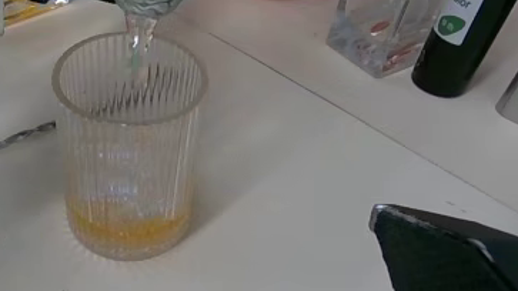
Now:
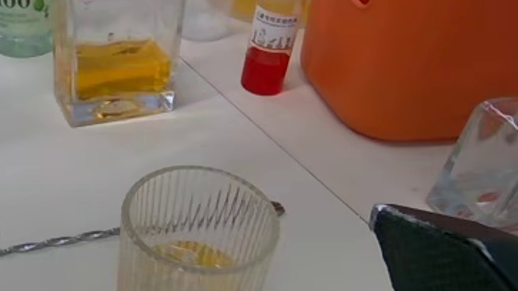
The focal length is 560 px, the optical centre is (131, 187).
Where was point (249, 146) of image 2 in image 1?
hidden
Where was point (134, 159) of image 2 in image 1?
[43, 56]
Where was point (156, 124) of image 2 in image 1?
[56, 19]
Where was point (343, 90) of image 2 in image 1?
out of view
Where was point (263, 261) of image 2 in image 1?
[199, 106]
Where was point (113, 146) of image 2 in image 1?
[18, 48]
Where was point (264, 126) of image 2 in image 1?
hidden
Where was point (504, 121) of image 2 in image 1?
out of view
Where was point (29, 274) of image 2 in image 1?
out of view
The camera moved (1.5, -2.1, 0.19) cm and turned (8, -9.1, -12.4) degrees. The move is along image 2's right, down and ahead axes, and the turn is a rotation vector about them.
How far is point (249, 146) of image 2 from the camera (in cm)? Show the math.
Match in image 1: hidden, so can't triangulate
Depth by eye ≈ 44.6 cm
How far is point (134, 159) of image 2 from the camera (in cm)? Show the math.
Match in image 1: (43, 56)
Lens distortion: small
Corrected for the turn = (43, 56) rotated by (-8, 9.1, 12.4) degrees = (154, 131)
Shift in y = 131 - 159 = -28 px
Pixels from centre = 131 - 187 = -56 px
Depth = (focal length × move down - pixels from centre × move ahead) / shift = (560 × (-2.1) - (-56) × 0.19) / (-28) = (-1176 - (-10.64)) / (-28) = -1165.36 / (-28) = 41.6 cm
